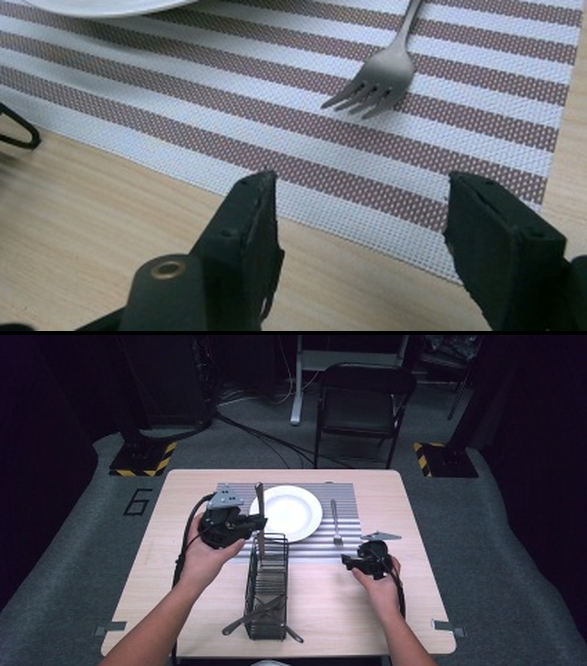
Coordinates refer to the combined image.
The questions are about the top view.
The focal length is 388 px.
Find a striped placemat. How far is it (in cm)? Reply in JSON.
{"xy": [219, 102], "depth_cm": 18.3}
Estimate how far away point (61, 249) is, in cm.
15.9
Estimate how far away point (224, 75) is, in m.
0.190
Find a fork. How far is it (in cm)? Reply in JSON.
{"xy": [379, 82], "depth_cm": 17.0}
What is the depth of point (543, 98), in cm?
15.7
